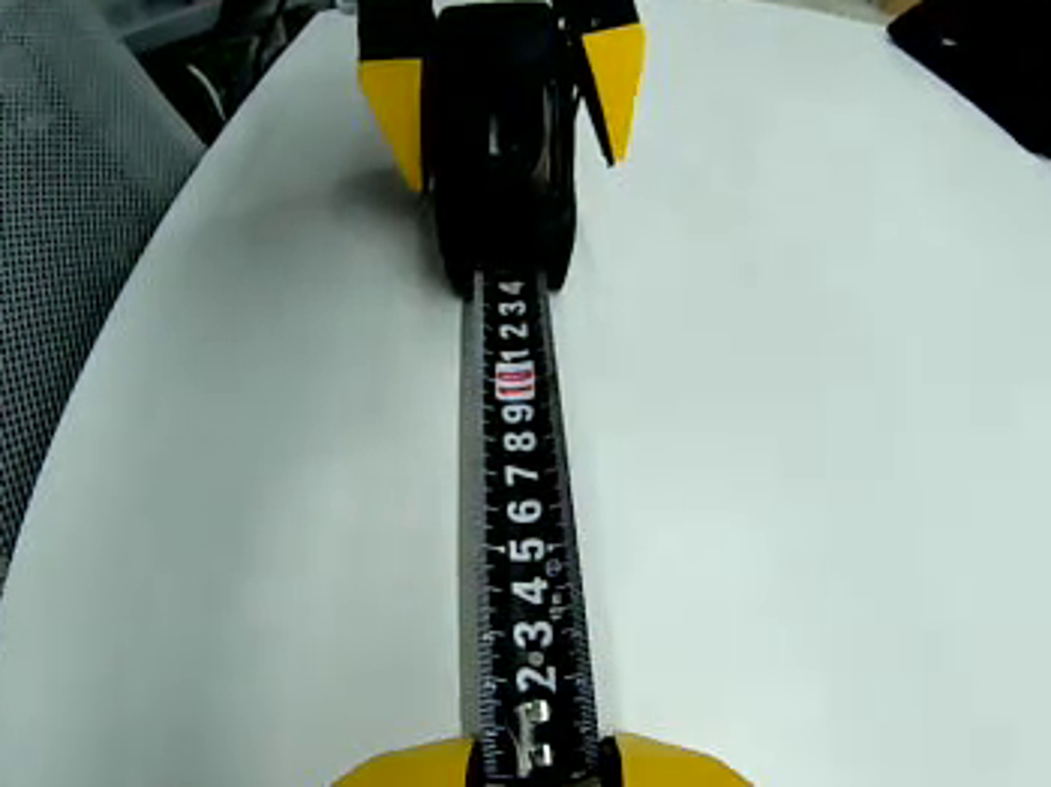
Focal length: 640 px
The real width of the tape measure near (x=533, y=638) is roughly 0.022 m.
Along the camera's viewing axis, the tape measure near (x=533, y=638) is 0.127 m out.
